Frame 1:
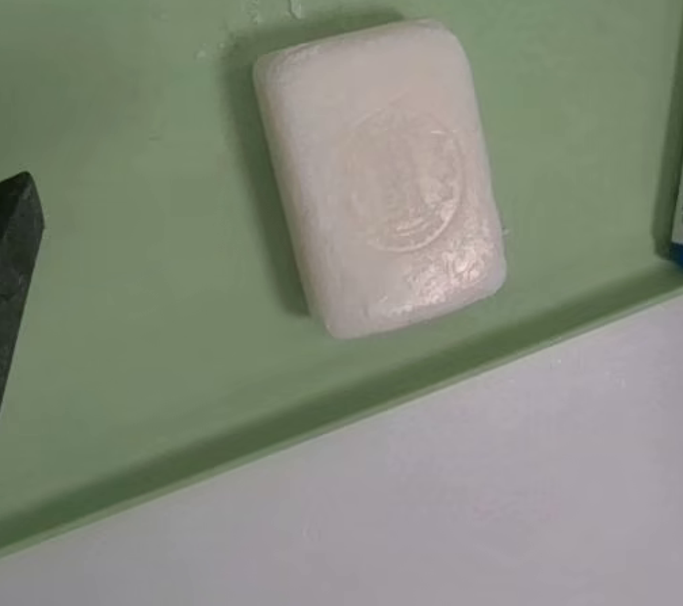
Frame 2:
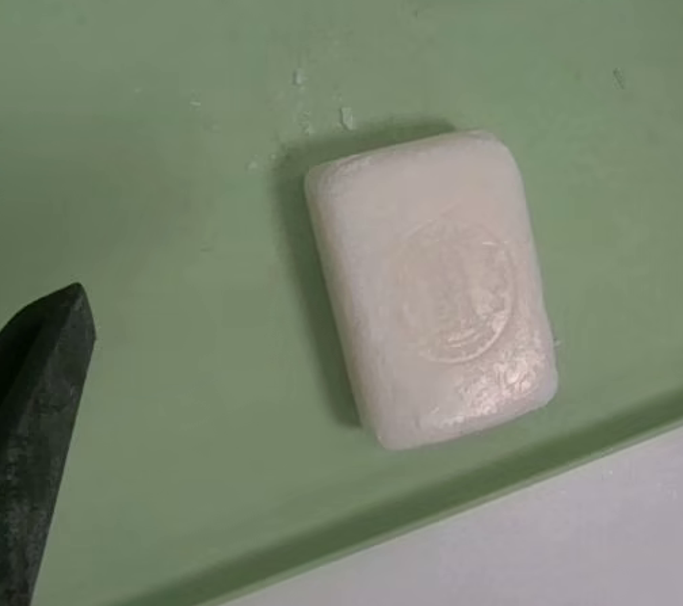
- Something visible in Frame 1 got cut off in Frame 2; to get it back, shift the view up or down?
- Down
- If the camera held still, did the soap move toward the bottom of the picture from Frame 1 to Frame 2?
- Yes
